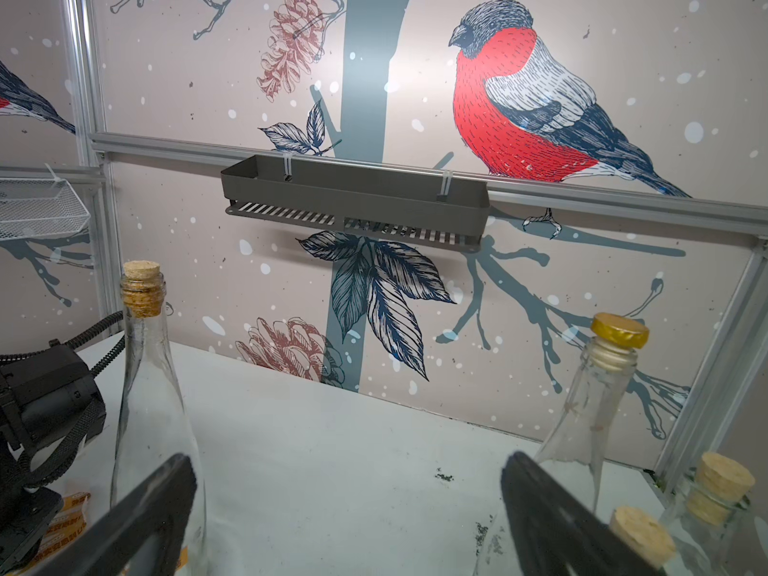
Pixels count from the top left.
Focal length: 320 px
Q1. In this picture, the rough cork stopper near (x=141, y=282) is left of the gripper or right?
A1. left

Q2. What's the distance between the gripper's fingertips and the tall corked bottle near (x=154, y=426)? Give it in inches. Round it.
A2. roughly 9 inches

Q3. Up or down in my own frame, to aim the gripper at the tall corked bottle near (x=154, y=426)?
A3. down

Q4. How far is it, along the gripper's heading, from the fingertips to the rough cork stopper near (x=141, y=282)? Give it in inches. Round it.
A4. roughly 6 inches

